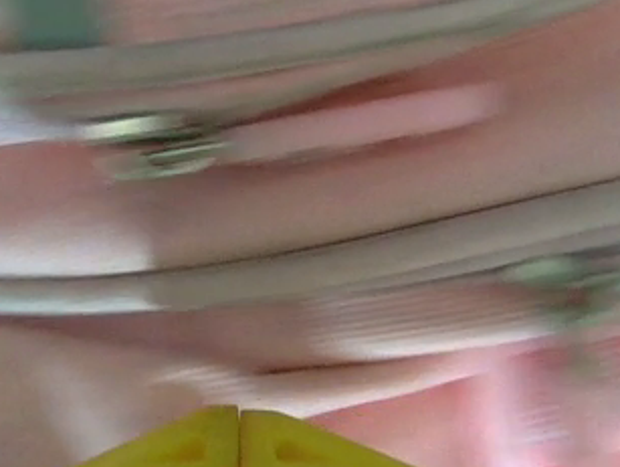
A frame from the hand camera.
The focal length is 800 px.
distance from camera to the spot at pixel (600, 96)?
9.8 cm.
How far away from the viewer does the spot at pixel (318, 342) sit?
11.3 cm.
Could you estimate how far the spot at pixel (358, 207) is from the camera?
10.0 cm.
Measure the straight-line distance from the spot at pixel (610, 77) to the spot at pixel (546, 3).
1.5 cm.
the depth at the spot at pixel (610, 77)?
9.8 cm.
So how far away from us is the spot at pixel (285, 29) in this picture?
8.6 cm.
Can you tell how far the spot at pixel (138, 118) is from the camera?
9.0 cm.
